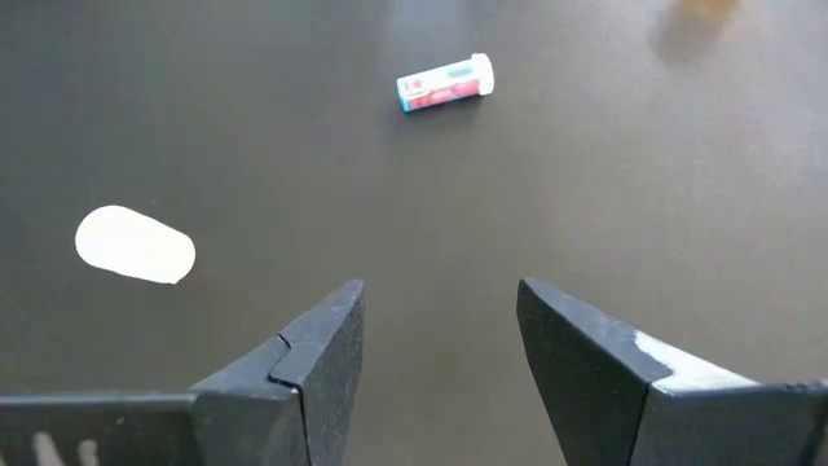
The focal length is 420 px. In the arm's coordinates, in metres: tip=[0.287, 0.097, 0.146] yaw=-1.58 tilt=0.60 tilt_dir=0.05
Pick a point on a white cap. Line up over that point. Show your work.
White cap: pixel (481, 60)
Spot straight below the gripper: (437, 321)
Offset right in the picture ≈ 0.030 m
Offset up in the picture ≈ 0.170 m
Picture right, in the arm's axes = (cos(yaw), sin(yaw)) = (cos(-1.58), sin(-1.58)) = (-0.009, -1.000)
Picture up, in the arm's axes = (-sin(yaw), cos(yaw)) = (1.000, -0.009)
Move = offset right × picture right + offset up × picture up = 0.030 × (-0.009, -1.000) + 0.170 × (1.000, -0.009) = (0.170, -0.032) m
Target = tip + move = (0.287, 0.097) + (0.170, -0.032) = (0.457, 0.065) m
Length of the move = √(0.170² + (-0.032)²) = 0.173 m
Lined up before the move (within 0.02 m)? 0.173 ≥ 0.02, so no
